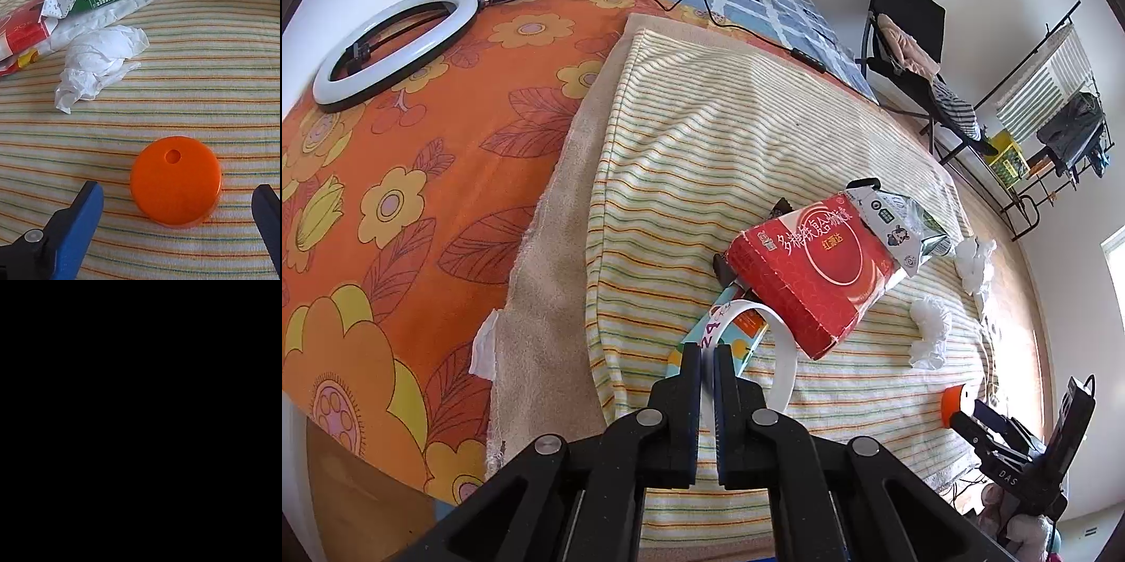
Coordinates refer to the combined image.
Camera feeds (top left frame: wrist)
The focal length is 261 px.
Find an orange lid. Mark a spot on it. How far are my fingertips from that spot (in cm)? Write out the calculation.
Where the fingertips would meet: at (176, 187), depth: about 12.9 cm
Orange lid: at (175, 186), depth: about 11.8 cm
Forward = object depth - fingertip depth = 11.8 - 12.9 = -1.1 cm
Right of the fingertips: about 0.0 cm
Down from the fingertips: about -0.4 cm
Straight-line distance = sqrt(forward^2 + right^2 + down^2) = sqrt((-1.1)^2 + 0.0^2 + (-0.4)^2) = 1.2 cm
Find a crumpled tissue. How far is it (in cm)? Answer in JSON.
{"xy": [96, 63], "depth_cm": 15.7}
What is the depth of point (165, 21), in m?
0.207
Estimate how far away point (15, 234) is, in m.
0.136
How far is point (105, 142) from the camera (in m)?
0.160
